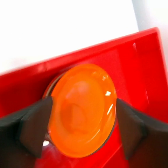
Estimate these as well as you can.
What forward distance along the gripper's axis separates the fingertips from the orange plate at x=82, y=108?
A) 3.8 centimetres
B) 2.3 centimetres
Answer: A
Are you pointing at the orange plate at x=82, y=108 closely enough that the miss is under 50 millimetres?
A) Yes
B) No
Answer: B
